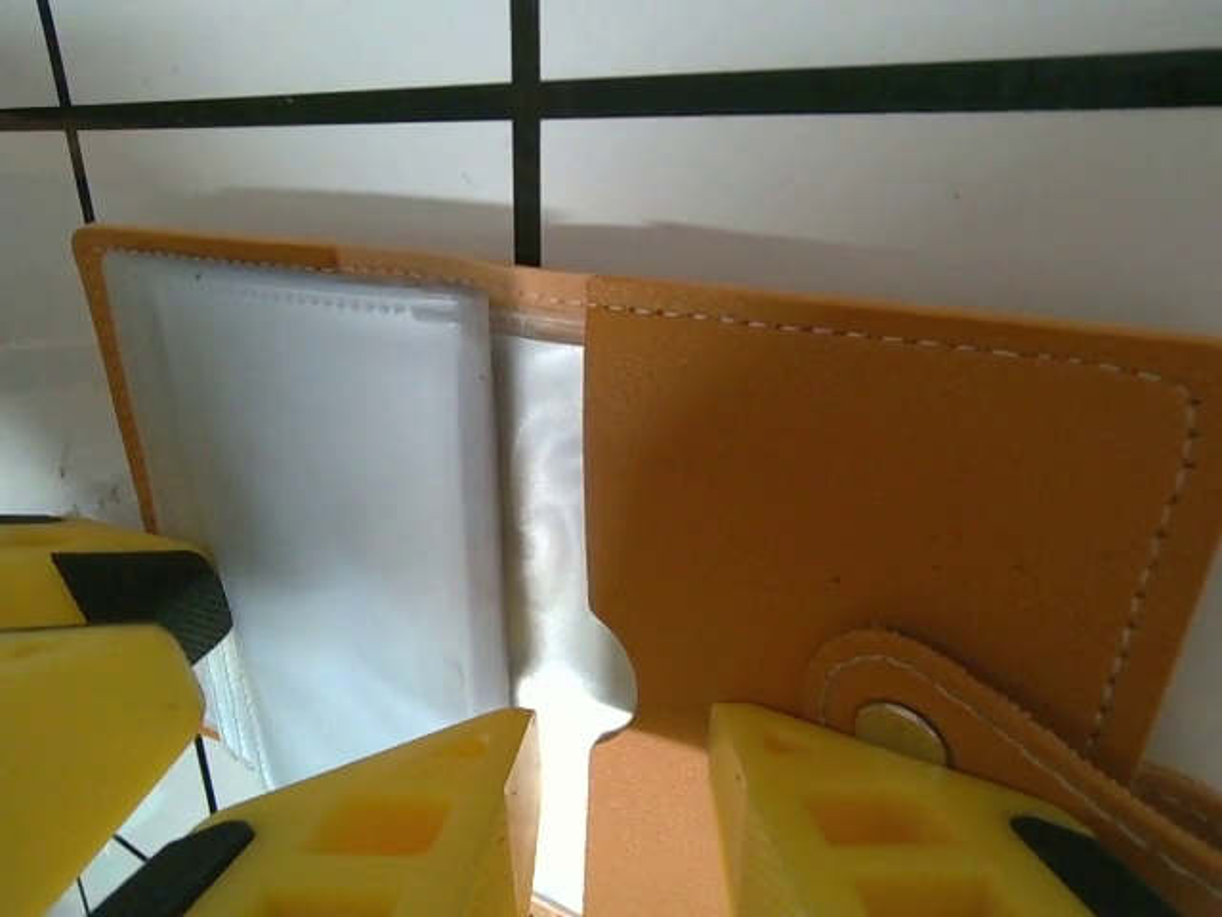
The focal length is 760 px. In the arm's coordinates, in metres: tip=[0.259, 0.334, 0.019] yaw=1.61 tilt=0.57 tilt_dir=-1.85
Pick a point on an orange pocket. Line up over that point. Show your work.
Orange pocket: at (879, 497)
Spot straight below the gripper: (637, 733)
Gap right in the image ~ 0.026 m
Gap up in the image ~ 0.036 m
Image right, in the arm's axes = (cos(yaw), sin(yaw)) = (cos(1.61), sin(1.61)) = (-0.039, 0.999)
Image up, in the arm's axes = (-sin(yaw), cos(yaw)) = (-0.999, -0.039)
Move = gap right * image right + gap up * image up = 0.026 * (-0.039, 0.999) + 0.036 * (-0.999, -0.039) = (-0.037, 0.025) m
New position = tip + move = (0.259, 0.334) + (-0.037, 0.025) = (0.222, 0.359) m
Length of the move = sqrt((-0.037)**2 + 0.025**2) = 0.045 m
Lined up already (within 0.02 m)? 0.045 >= 0.02, so no
